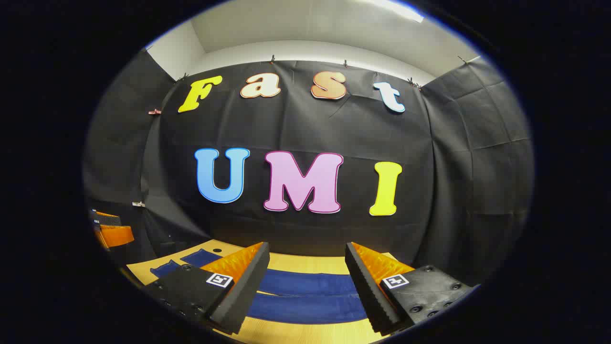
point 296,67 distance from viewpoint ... 755 millimetres
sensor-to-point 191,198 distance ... 719 millimetres
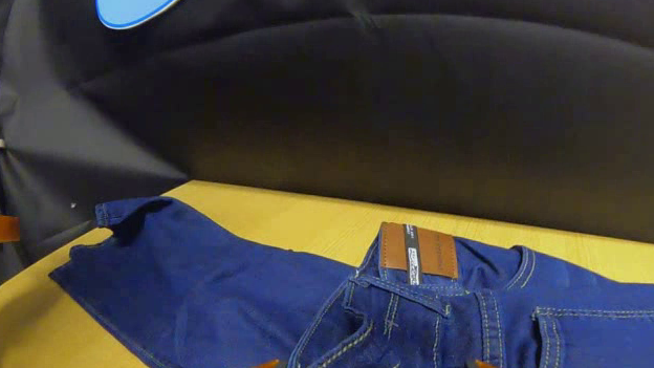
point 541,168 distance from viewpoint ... 283 millimetres
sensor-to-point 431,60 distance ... 279 millimetres
